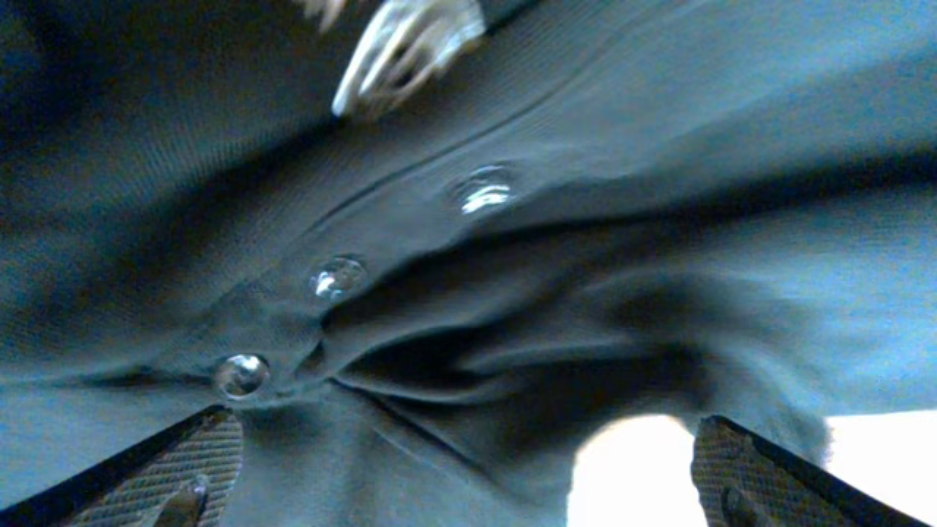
**Question:** Which direction, up or down in its own view, must the hand go to point right at the black cloth at 694,280?
**Answer:** up

**Question:** My fingers vs the black cloth at 694,280: how far apart, left to right?
**Answer:** 60 millimetres right

**Question:** would 20 millimetres of forward travel leave the gripper short of the black cloth at 694,280
Write 1 for yes and 0 for no.
**Answer:** 1

